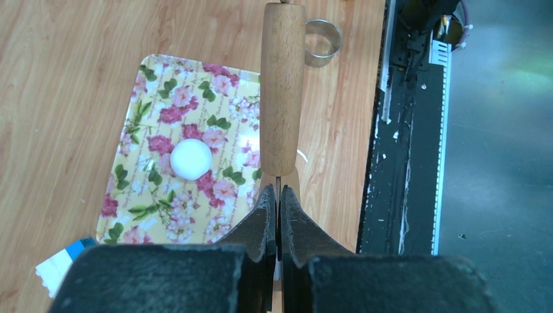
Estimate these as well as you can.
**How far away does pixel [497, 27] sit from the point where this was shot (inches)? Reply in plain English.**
I'd estimate 21.6 in.

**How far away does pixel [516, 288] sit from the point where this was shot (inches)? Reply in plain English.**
I'd estimate 18.0 in.

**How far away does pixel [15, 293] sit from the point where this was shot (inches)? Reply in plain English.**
I'd estimate 14.5 in.

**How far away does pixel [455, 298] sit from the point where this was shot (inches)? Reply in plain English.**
I'd estimate 1.2 in.

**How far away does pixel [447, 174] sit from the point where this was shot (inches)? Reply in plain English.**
I'd estimate 18.8 in.

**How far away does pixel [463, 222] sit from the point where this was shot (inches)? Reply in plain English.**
I'd estimate 18.3 in.

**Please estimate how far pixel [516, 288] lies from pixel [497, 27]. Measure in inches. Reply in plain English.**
It's about 18.9 in.

